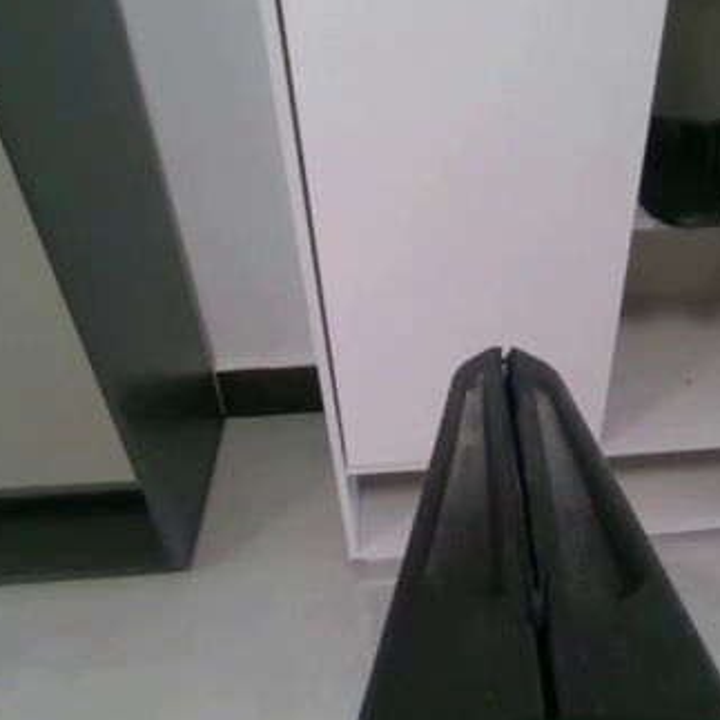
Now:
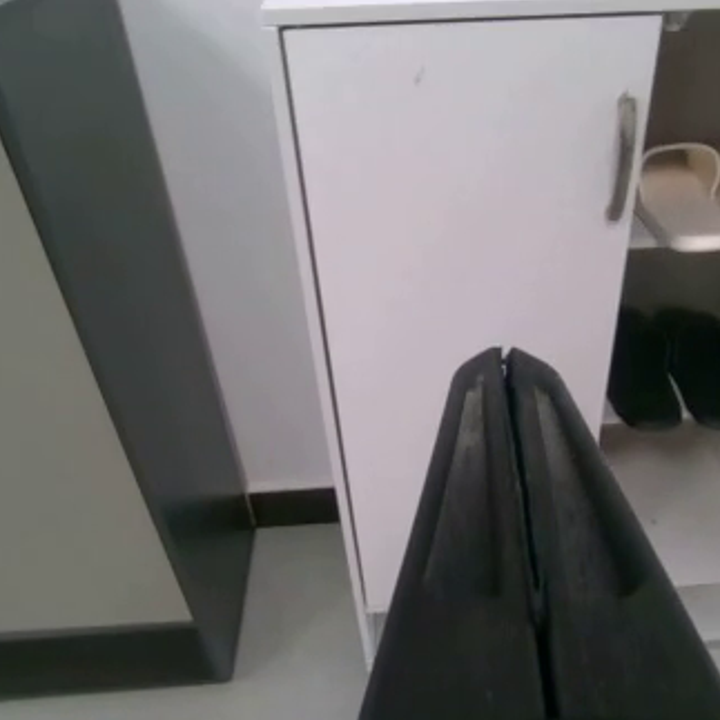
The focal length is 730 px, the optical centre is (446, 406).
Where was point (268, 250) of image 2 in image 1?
[229, 42]
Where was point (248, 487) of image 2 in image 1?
[216, 364]
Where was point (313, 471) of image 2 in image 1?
[292, 349]
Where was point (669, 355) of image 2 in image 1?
[713, 158]
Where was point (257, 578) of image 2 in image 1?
[225, 466]
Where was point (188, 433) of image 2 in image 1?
[132, 257]
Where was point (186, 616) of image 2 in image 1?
[129, 476]
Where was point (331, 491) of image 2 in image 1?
[312, 377]
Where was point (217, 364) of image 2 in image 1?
[174, 199]
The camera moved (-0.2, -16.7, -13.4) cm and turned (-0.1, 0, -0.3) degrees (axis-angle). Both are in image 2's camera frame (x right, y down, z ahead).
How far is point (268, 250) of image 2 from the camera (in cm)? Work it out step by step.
Match in image 1: (229, 42)
Lens distortion: small
Corrected for the turn = (229, 42) rotated by (0.1, 0, 0.3) degrees = (231, 39)
Parallax in y = 39 - 250 = -211 px
Pixels from centre = 39 - 406 = -367 px
Depth = (focal length * move down - pixels from centre * move ahead) / parallax = (730 * (-16.7) - (-367) * (-13.4)) / (-211) = (-12191 - 4917.8) / (-211) = -17108.8 / (-211) = 81.1 cm
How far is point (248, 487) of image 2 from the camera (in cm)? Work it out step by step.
Match in image 1: (216, 364)
Lens distortion: small
Corrected for the turn = (216, 364) rotated by (0.1, 0, 0.3) degrees = (216, 362)
Parallax in y = 362 - 487 = -125 px
Pixels from centre = 362 - 406 = -44 px
Depth = (focal length * move down - pixels from centre * move ahead) / parallax = (730 * (-16.7) - (-44) * (-13.4)) / (-125) = (-12191 - 589.6) / (-125) = -12780.6 / (-125) = 102.2 cm
